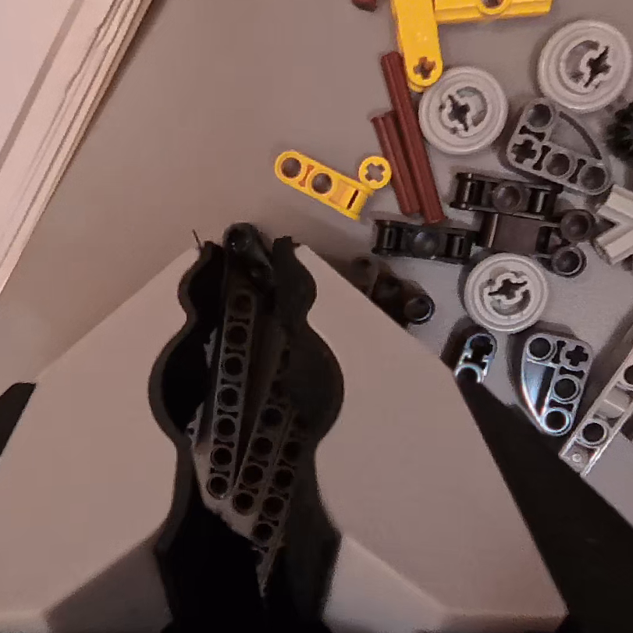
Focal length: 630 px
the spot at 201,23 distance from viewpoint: 14.8 centimetres
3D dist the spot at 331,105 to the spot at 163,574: 11.5 centimetres
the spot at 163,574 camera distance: 6.8 centimetres
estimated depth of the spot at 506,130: 14.9 centimetres
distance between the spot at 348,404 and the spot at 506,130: 8.8 centimetres
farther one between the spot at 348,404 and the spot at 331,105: the spot at 331,105
